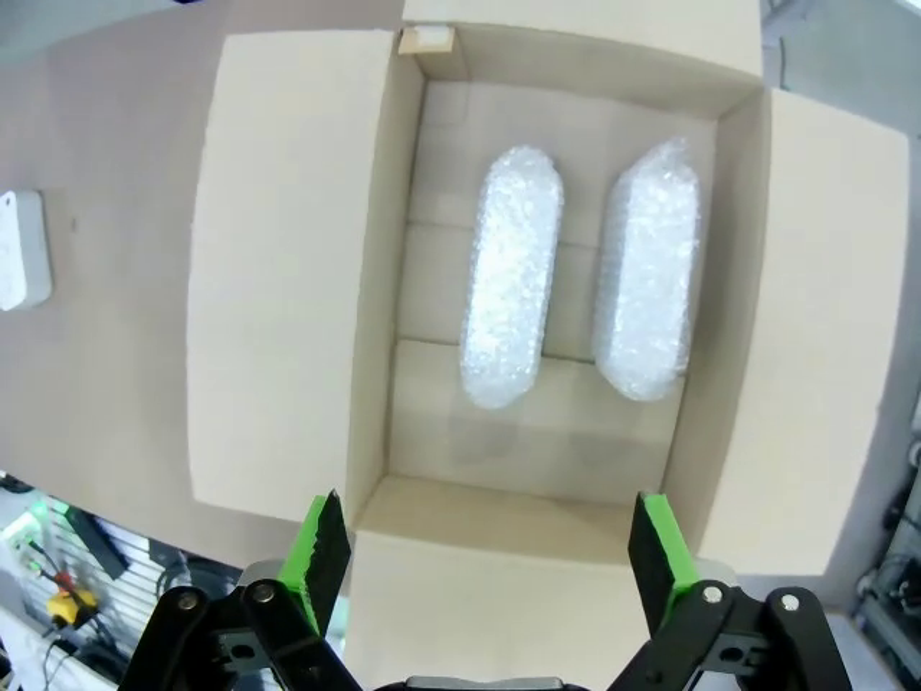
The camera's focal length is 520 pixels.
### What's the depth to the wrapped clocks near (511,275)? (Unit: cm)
33.5 cm

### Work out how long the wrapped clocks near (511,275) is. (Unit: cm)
18.1 cm

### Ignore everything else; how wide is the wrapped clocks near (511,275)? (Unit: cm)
5.5 cm

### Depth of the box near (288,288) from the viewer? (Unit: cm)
32.0 cm

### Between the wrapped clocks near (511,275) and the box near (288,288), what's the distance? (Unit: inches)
5.7 in

